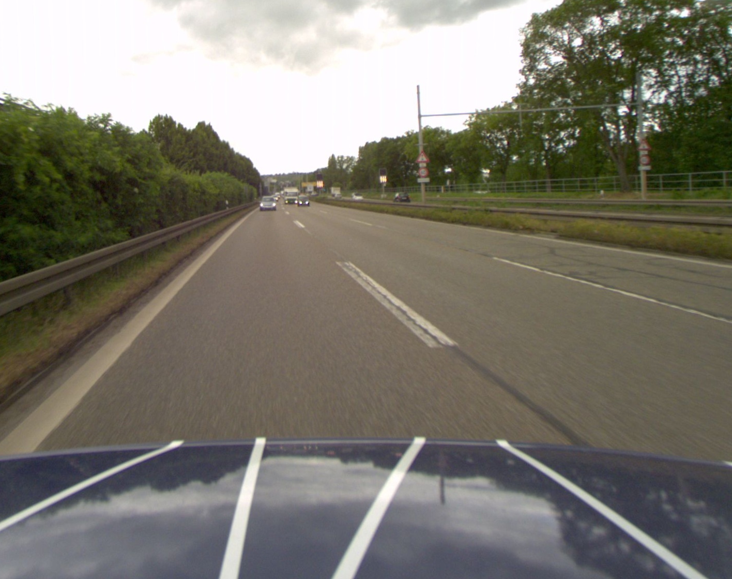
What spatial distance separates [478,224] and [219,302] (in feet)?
51.3

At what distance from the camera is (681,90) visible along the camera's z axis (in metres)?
37.8

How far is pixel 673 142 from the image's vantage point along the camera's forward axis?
42640 mm

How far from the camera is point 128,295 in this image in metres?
7.00

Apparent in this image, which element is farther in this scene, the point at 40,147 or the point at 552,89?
the point at 552,89

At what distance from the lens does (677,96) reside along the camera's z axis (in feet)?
125

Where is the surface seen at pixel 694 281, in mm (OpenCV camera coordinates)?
(5152, -275, 9217)

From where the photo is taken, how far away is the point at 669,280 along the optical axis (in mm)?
9164

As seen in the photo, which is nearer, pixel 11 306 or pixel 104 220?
pixel 11 306

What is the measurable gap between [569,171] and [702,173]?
18.8 meters

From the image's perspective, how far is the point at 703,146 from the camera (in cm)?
3721

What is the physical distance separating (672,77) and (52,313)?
4740cm

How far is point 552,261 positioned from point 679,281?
2384 millimetres

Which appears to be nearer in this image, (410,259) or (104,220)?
(104,220)

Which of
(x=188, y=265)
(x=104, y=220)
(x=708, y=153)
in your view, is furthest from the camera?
(x=708, y=153)

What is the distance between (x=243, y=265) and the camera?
11.1 meters

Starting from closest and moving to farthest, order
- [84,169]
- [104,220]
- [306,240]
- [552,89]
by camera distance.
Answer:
[84,169] < [104,220] < [306,240] < [552,89]

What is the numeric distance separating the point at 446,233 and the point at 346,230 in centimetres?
391

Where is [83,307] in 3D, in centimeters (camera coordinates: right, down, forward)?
(-399, 30, 609)

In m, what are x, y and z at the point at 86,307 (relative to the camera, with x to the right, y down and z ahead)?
(-3.90, 0.29, 6.02)

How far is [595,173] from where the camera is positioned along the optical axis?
2240 inches

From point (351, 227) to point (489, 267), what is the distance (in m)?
10.8

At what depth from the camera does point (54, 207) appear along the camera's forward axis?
5992 millimetres
